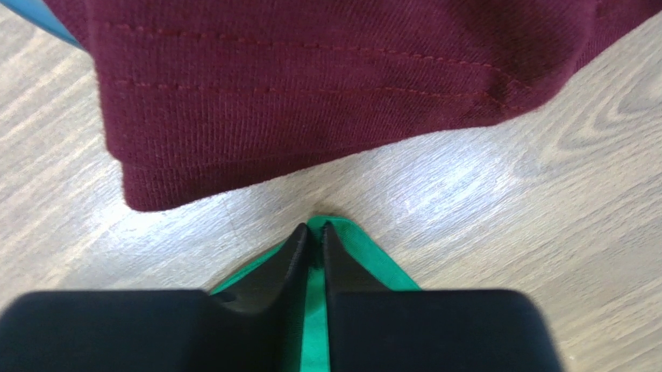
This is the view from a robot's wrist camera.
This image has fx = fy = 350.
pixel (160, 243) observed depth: 15.9 cm
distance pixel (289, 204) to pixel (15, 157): 11.8 cm
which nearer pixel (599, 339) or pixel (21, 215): pixel (21, 215)
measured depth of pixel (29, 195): 15.1 cm
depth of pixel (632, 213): 16.5 cm
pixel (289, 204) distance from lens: 15.7 cm
